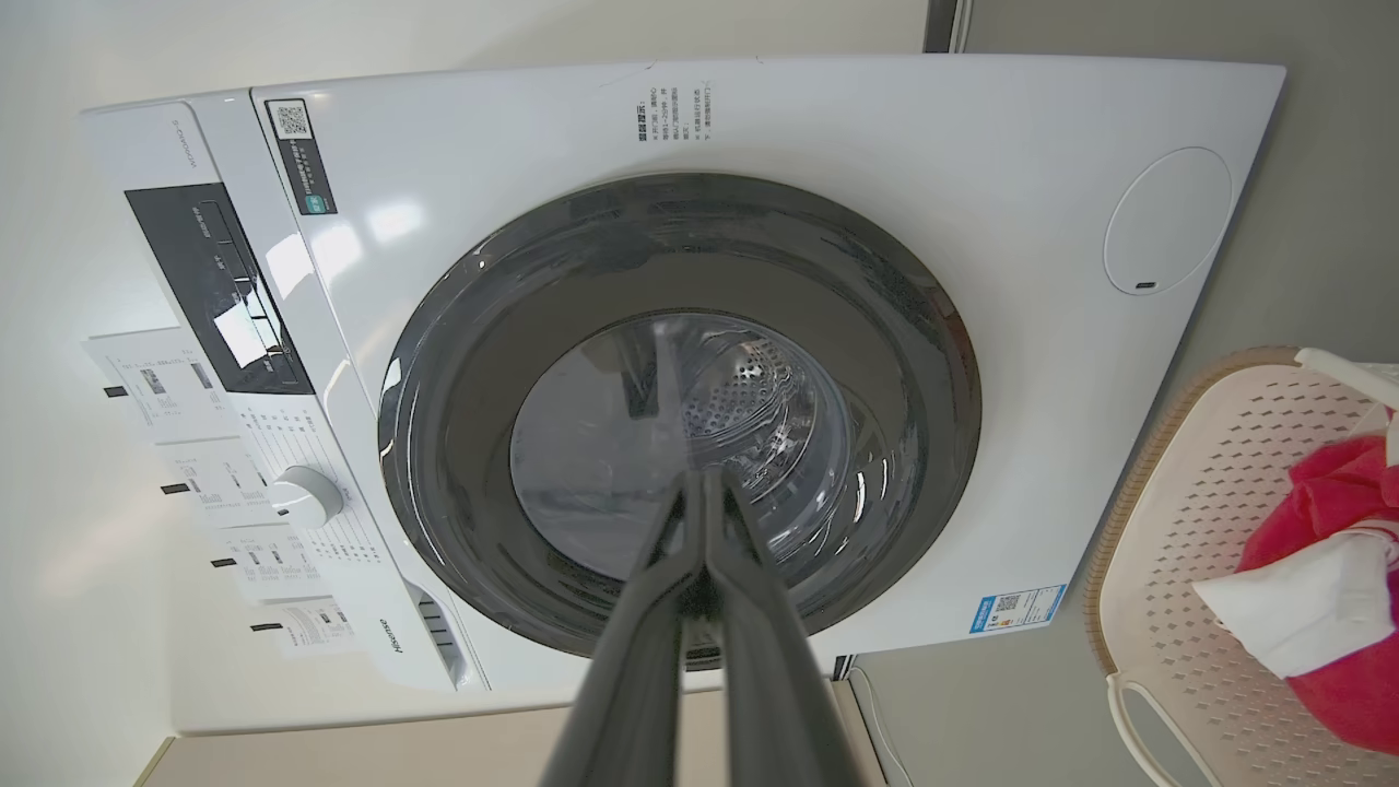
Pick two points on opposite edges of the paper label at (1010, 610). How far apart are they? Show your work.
Physical span ≈ 9.6 cm
Edge pixels: (975, 616), (1058, 602)
Apparent span = √((1058 - 975)² + (616 - 602)²) = 84 px
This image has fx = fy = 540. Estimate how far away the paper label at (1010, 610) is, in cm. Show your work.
Depth = focal length · physical span / apparent span = 540 · 9.6 / 84 = 61.7 cm
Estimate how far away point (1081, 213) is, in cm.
35.9
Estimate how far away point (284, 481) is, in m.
0.436
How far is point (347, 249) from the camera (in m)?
0.360
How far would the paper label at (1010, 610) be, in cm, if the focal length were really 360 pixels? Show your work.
Depth = focal length · physical span / apparent span = 360 · 9.6 / 84 = 41.1 cm
